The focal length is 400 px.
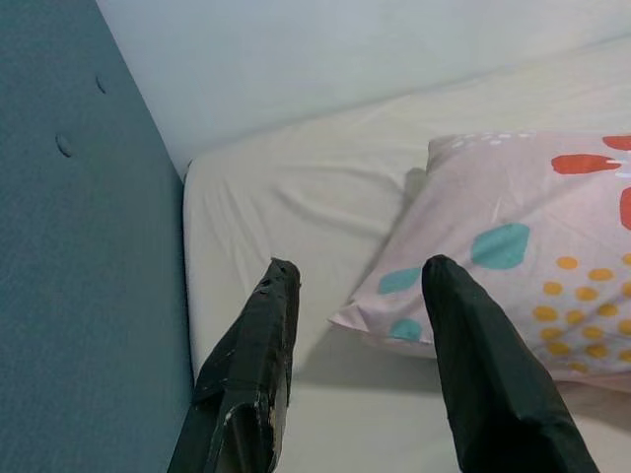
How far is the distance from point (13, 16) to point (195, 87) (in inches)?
18.58

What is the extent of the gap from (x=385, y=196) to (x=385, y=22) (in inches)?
16.55

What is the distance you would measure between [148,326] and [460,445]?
42.8 centimetres

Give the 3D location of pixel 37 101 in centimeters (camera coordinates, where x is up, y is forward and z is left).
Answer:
(12.2, 35.7, 25.3)

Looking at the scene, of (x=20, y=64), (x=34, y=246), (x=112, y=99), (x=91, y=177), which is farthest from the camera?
(x=112, y=99)

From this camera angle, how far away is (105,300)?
363mm

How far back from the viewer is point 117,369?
34.4cm

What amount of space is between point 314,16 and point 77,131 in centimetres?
57.3

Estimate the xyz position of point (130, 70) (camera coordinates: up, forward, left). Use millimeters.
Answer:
(319, 763, 363)

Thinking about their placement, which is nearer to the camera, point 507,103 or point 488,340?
point 488,340

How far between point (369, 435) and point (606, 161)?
36.9 centimetres

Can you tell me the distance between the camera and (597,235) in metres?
0.347

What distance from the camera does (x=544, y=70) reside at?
36.94 inches

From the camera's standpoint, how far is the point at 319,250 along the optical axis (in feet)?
2.090

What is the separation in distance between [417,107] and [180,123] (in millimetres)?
514

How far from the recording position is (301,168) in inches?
31.64

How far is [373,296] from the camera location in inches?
15.57

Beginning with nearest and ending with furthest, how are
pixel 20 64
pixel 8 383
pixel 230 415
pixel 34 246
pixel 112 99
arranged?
pixel 230 415, pixel 8 383, pixel 34 246, pixel 20 64, pixel 112 99

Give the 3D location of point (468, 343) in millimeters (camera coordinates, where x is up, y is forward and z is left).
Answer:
(-20, 76, -28)

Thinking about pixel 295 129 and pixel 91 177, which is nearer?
pixel 91 177

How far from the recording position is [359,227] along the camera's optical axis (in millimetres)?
655

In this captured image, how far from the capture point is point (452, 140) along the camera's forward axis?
57.4 cm

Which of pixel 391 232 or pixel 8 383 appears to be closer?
pixel 8 383
